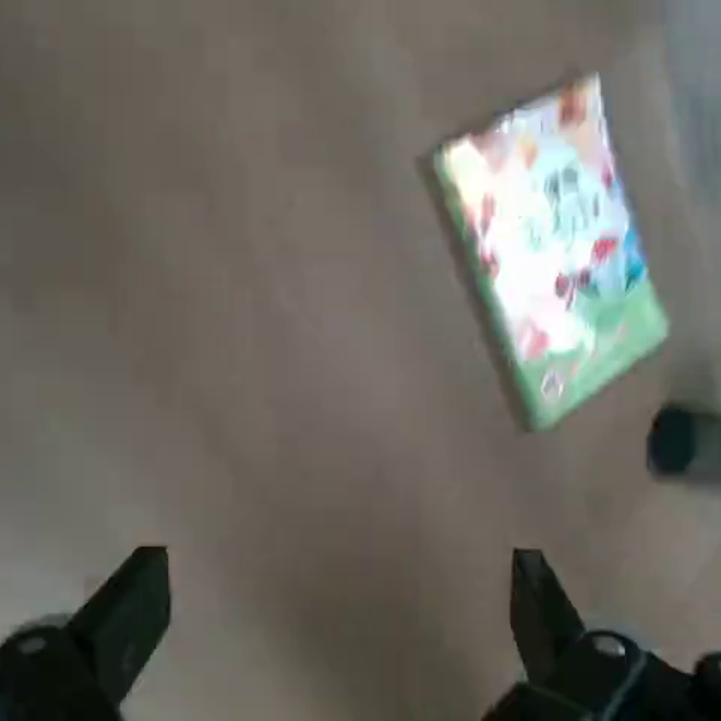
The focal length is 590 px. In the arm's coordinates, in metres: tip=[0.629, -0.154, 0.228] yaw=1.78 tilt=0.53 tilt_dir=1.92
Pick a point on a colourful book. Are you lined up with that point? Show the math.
Colourful book: at (538, 203)
Going straight down, the gripper lands at: (181, 436)
Error right in the picture ≈ 0.280 m
Error up in the picture ≈ 0.165 m
Picture right, in the arm's axes = (cos(yaw), sin(yaw)) = (cos(1.78), sin(1.78)) = (-0.208, 0.978)
Picture up, in the arm's axes = (-sin(yaw), cos(yaw)) = (-0.978, -0.208)
Move = error right · picture right + error up · picture up = 0.280 · (-0.208, 0.978) + 0.165 · (-0.978, -0.208) = (-0.220, 0.240) m
New position = tip + move = (0.629, -0.154) + (-0.220, 0.240) = (0.409, 0.086) m
Length of the move = √((-0.220)² + 0.240²) = 0.326 m
Lined up (within 0.02 m)? 0.326 ≥ 0.02, so no
